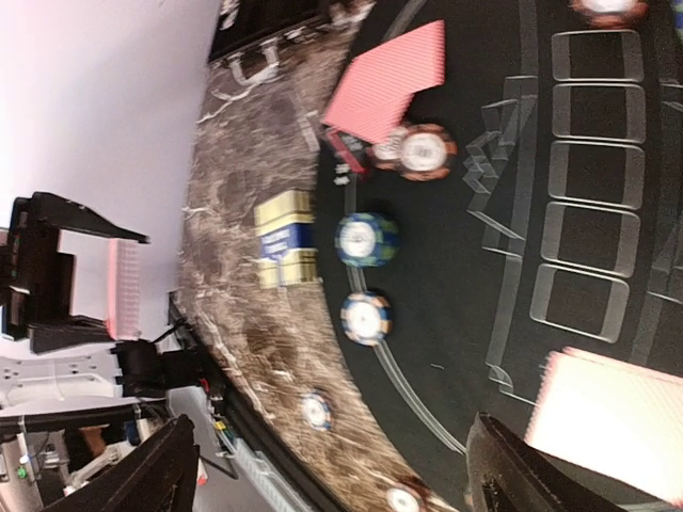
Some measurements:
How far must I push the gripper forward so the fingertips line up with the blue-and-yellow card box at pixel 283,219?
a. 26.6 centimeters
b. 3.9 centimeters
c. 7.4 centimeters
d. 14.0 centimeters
a
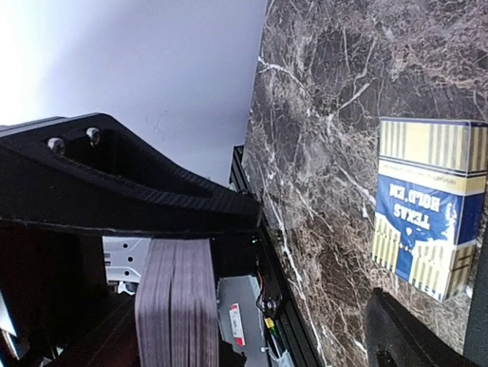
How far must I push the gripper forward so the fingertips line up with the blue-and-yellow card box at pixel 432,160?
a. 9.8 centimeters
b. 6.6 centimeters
b
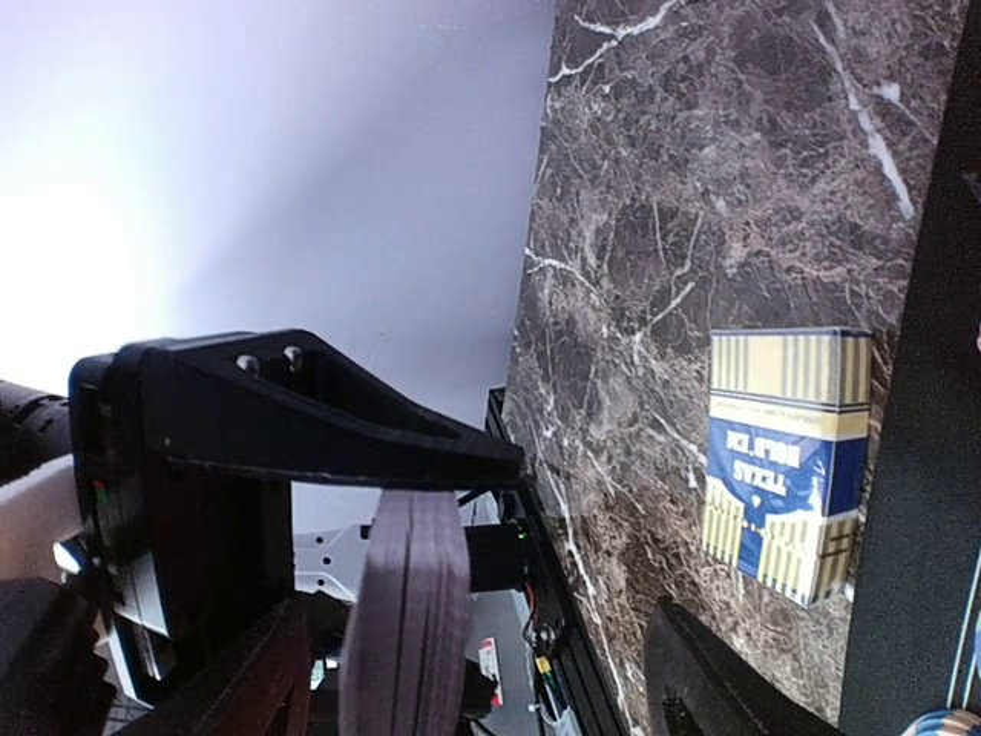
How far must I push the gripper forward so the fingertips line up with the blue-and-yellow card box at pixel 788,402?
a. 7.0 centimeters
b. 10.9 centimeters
a
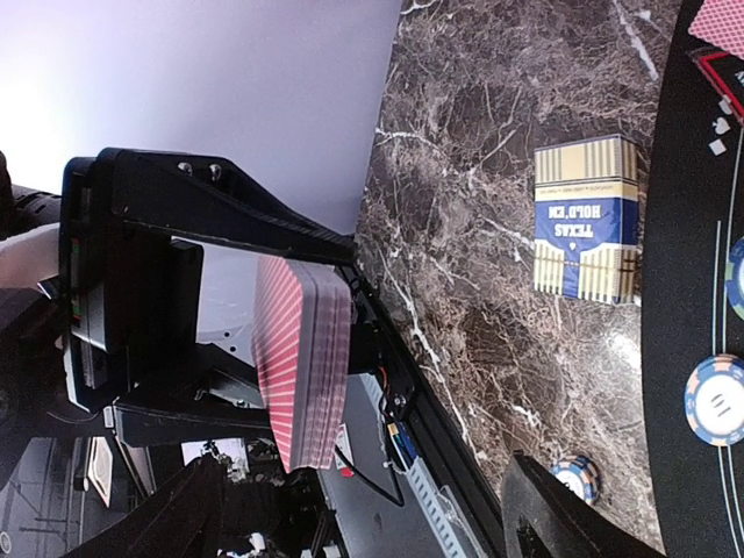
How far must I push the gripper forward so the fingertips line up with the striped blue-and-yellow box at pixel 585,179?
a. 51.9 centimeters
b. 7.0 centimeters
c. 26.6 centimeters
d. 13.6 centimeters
d
